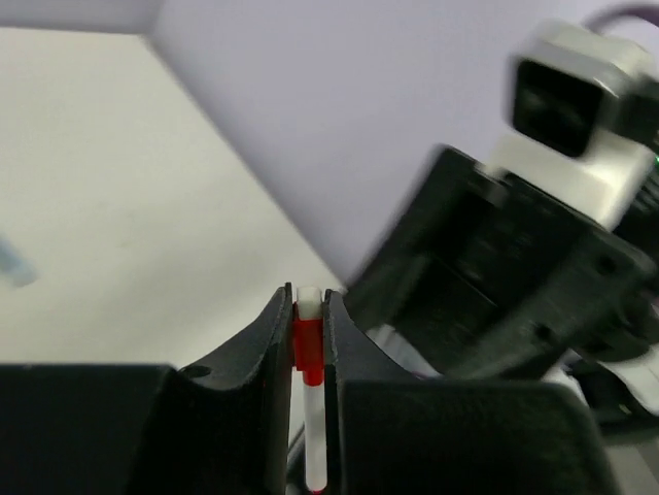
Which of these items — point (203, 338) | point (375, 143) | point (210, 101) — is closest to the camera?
point (203, 338)

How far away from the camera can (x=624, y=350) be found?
0.779 ft

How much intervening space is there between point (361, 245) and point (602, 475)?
2.447 ft

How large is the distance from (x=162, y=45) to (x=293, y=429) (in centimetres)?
75.2

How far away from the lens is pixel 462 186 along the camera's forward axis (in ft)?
0.590

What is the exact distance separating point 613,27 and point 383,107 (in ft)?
1.021

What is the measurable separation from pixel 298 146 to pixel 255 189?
111 mm

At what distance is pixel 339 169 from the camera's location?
73.1cm

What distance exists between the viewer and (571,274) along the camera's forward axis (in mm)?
151

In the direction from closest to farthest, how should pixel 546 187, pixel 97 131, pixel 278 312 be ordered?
pixel 278 312, pixel 546 187, pixel 97 131

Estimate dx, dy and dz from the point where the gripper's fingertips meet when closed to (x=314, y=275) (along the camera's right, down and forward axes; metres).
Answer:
(-0.019, 0.029, 0.587)

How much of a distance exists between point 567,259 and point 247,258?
0.542 meters

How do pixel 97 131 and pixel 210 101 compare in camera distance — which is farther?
pixel 210 101

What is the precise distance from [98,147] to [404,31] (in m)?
0.476

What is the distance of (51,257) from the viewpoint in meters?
0.453

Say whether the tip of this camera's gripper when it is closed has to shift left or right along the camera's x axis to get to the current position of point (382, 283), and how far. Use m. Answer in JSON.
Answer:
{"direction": "right", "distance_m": 0.030}

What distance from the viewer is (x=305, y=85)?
27.47 inches

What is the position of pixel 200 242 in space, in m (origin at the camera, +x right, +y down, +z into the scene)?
(-0.191, -0.011, 0.604)

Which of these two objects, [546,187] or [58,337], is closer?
[546,187]

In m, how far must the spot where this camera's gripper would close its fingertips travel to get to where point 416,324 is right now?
0.084

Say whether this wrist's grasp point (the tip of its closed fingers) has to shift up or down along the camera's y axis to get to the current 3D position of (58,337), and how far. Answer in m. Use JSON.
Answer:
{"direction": "down", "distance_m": 0.074}

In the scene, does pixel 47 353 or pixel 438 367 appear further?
pixel 47 353

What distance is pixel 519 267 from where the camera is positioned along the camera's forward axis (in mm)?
174

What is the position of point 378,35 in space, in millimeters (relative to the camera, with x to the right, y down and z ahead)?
(78, -329, 615)

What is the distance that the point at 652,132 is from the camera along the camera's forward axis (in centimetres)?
14.7

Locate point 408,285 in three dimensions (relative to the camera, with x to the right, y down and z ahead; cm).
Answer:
(3.9, 1.7, 19.7)

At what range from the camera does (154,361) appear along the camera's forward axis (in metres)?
0.472
